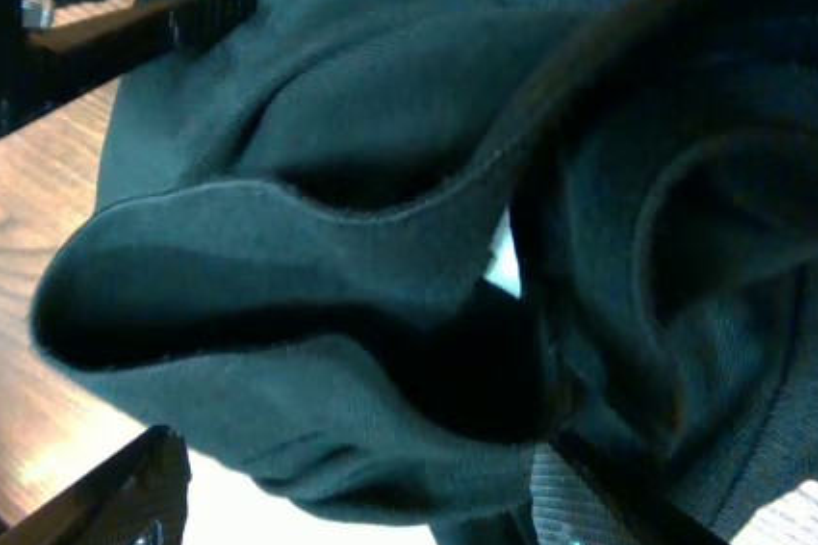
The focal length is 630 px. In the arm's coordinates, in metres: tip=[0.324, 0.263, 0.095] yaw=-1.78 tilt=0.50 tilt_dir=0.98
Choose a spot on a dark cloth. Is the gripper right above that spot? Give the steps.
Dark cloth: at (707, 120)
Where the gripper would land: (490, 309)
Offset right in the image ~ 0.042 m
Offset up in the image ~ 0.048 m
Image right, in the arm's axes = (cos(yaw), sin(yaw)) = (cos(-1.78), sin(-1.78)) = (-0.208, -0.978)
Image up, in the arm's axes = (-sin(yaw), cos(yaw)) = (0.978, -0.208)
Move = offset right * image right + offset up * image up = 0.042 * (-0.208, -0.978) + 0.048 * (0.978, -0.208) = (0.038, -0.051) m
New position = tip + move = (0.324, 0.263) + (0.038, -0.051) = (0.362, 0.212) m
Distance to move = sqrt(0.038**2 + (-0.051)**2) = 0.064 m
Lined up (within 0.02 m)? 0.064 >= 0.02, so no
